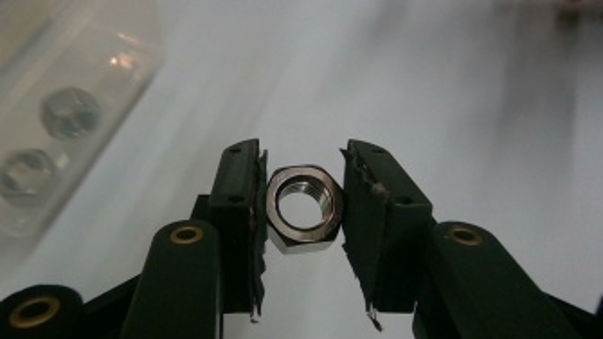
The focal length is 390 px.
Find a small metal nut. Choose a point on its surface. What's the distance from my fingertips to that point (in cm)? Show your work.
Where the fingertips would meet: at (299, 186), depth ≈ 11.4 cm
Small metal nut: at (305, 179), depth ≈ 9.1 cm
Forward = object depth − fingertip depth = 9.1 − 11.4 = -2.3 cm
Right of the fingertips ≈ -0.1 cm
Down from the fingertips ≈ -0.3 cm
Total distance = √(forward² + right² + down²) = √((-2.3)² + (-0.1)² + (-0.3)²) = 2.3 cm
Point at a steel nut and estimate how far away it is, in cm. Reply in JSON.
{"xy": [26, 174], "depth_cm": 15.0}
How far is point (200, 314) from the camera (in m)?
0.055
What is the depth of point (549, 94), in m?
0.222
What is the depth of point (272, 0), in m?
0.249
